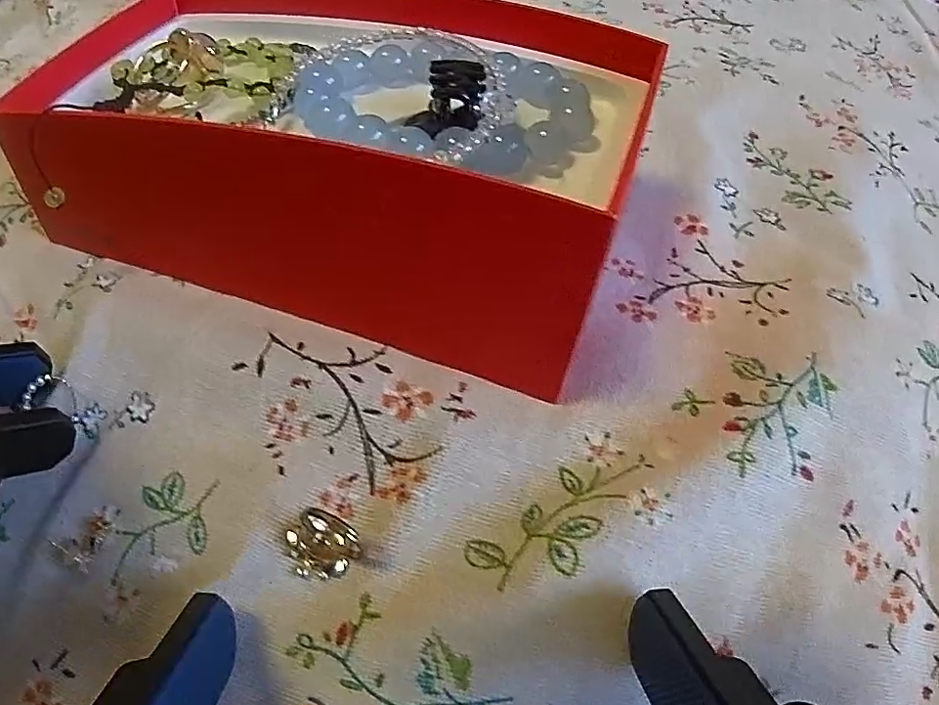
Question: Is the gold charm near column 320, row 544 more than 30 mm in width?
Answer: no

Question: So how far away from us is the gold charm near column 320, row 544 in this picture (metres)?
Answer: ~0.125 m

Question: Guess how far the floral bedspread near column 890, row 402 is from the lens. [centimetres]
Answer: ~13.1 cm

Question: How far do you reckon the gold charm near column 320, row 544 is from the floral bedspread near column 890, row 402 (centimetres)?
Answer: ~15.3 cm

